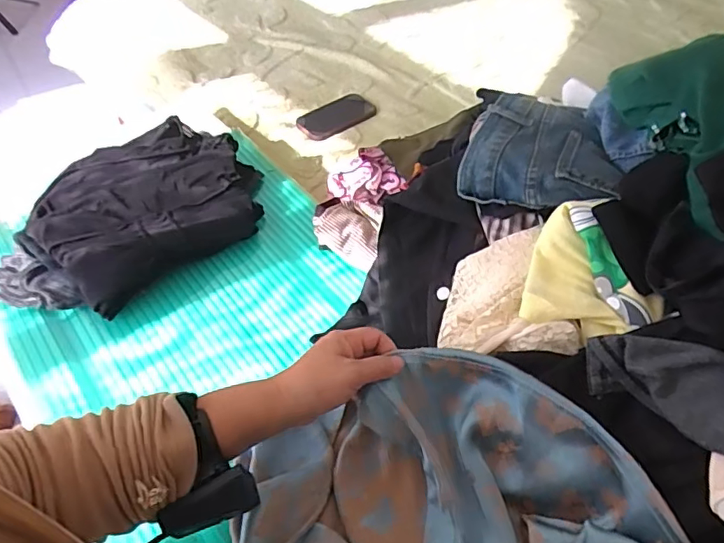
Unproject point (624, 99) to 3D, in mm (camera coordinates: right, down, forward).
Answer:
(268, -176, 525)

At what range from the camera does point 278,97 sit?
40.17 inches

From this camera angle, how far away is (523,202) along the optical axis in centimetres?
57.5

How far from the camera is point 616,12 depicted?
1303mm

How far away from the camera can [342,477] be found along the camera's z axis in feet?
1.644

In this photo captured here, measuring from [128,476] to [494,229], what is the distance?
43.4 centimetres

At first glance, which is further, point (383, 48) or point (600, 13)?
point (600, 13)

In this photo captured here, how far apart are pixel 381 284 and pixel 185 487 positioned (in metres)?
0.315

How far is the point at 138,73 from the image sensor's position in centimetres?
118.5

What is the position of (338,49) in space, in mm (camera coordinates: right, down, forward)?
(-51, -487, 1143)

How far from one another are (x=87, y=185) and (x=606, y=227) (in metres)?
0.601

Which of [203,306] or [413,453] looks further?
[203,306]

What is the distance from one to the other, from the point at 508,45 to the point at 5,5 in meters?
1.592

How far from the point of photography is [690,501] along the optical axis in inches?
17.18

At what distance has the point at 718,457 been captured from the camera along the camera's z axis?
0.416m

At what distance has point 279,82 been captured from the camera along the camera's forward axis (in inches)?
41.33

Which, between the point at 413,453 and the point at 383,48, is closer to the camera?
the point at 413,453

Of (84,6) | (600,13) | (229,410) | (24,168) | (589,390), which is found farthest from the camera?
(24,168)

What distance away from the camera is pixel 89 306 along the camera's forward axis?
61.9 centimetres

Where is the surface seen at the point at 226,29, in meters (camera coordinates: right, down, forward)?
(-0.288, -0.520, 1.126)

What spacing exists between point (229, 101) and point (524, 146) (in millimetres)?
611

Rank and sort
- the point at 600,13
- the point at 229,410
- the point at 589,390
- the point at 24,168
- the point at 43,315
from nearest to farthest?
the point at 229,410, the point at 589,390, the point at 43,315, the point at 600,13, the point at 24,168

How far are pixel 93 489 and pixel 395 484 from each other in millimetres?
251
